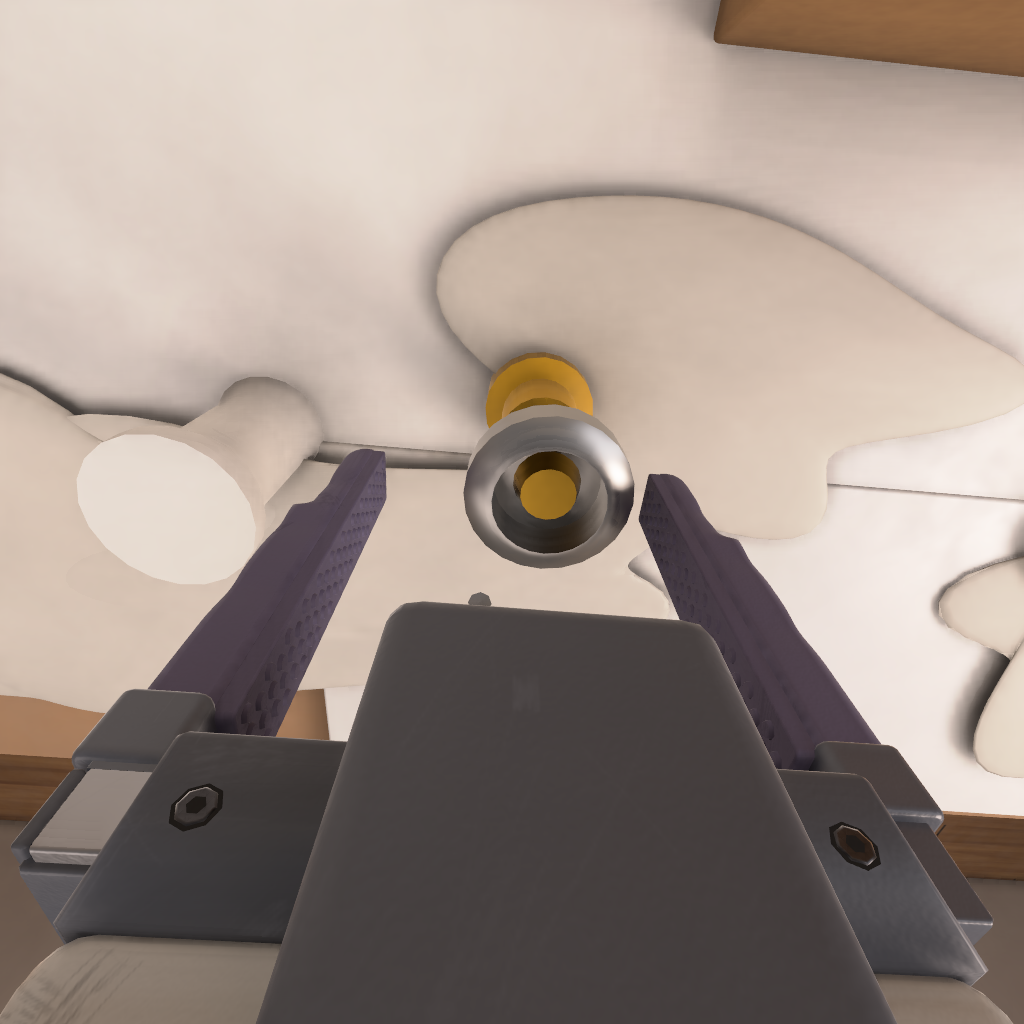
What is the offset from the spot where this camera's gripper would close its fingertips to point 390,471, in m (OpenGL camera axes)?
(-0.057, 0.010, -0.075)

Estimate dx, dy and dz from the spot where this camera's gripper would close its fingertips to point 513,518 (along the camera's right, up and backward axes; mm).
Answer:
(-1, -10, 4)

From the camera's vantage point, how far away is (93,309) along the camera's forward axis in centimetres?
22.1

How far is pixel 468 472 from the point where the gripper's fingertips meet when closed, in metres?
0.026

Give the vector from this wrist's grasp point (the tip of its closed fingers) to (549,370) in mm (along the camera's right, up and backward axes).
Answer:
(13, 47, -38)

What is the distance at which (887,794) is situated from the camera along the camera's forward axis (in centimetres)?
7.1

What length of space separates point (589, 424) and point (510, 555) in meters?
0.045

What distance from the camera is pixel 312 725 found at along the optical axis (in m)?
0.365

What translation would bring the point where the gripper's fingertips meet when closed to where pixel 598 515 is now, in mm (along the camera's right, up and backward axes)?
(24, -9, 15)

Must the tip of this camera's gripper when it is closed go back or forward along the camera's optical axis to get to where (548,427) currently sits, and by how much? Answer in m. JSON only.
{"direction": "back", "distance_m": 0.030}

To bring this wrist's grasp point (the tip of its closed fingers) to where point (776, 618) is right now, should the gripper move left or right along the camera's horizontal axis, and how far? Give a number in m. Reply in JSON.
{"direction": "right", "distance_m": 0.051}

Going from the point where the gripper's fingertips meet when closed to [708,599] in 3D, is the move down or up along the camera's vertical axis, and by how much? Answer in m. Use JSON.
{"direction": "down", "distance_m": 0.027}

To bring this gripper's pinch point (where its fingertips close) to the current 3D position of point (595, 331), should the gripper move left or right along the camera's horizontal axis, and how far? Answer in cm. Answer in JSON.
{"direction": "right", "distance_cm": 3.2}

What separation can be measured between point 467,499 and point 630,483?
0.149 ft

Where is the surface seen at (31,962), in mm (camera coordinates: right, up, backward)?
(-1265, -1186, -1404)

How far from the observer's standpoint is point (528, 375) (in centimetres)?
20.7

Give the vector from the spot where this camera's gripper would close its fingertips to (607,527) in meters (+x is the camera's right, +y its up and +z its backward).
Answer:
(0.026, -0.013, 0.019)

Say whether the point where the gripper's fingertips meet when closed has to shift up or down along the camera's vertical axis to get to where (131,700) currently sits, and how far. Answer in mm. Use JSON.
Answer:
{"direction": "down", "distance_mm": 34}

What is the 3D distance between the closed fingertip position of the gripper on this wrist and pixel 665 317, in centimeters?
9.7

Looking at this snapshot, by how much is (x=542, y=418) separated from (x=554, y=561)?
0.141 ft
